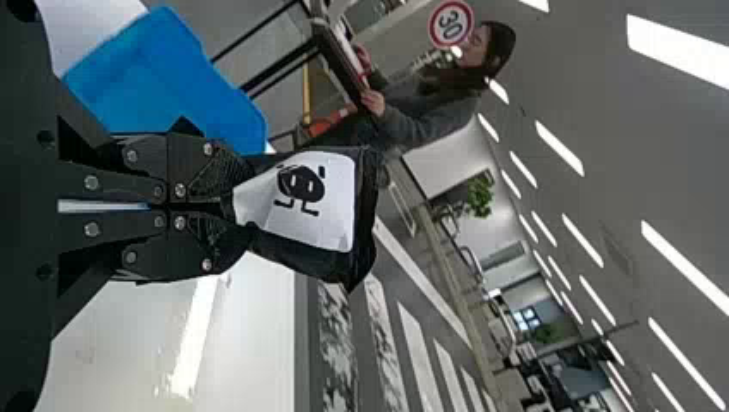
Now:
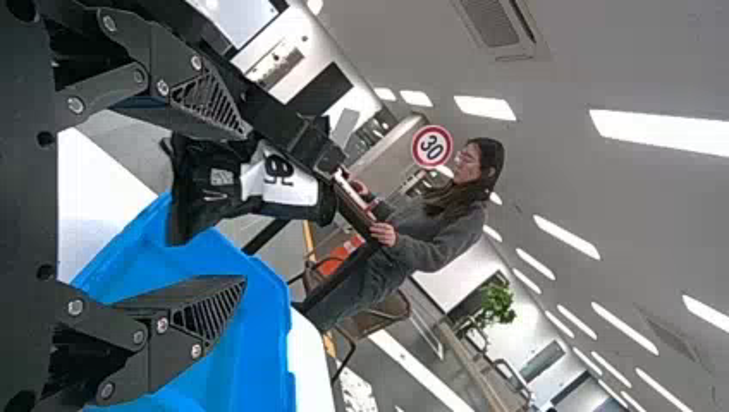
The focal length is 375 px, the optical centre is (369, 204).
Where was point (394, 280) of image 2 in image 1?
[377, 150]
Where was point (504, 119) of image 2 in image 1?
[535, 7]
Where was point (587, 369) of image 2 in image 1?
[539, 270]
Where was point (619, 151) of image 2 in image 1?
[640, 70]
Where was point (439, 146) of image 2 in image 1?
[458, 25]
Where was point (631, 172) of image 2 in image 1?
[644, 94]
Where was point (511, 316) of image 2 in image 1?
[486, 212]
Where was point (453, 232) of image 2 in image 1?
[441, 114]
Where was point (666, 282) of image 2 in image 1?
[634, 207]
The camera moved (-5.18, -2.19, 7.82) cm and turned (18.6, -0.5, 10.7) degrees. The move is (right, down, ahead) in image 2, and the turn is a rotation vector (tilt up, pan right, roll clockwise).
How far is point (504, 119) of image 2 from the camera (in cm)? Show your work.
Match in image 1: (535, 7)
Lens distortion: small
With the camera's turn undone = (535, 7) rotated by (-18.6, 0.5, -10.7) degrees = (495, 119)
Shift in x = 495 - 504 = -9 px, too small to triangulate
Depth by eye ≈ 397.7 cm
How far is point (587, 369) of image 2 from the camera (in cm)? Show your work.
Match in image 1: (539, 270)
Lens distortion: small
With the camera's turn undone = (539, 270) rotated by (-18.6, 0.5, -10.7) degrees = (584, 369)
Shift in x = 584 - 587 = -3 px, too small to triangulate
Depth by eye ≈ 648.4 cm
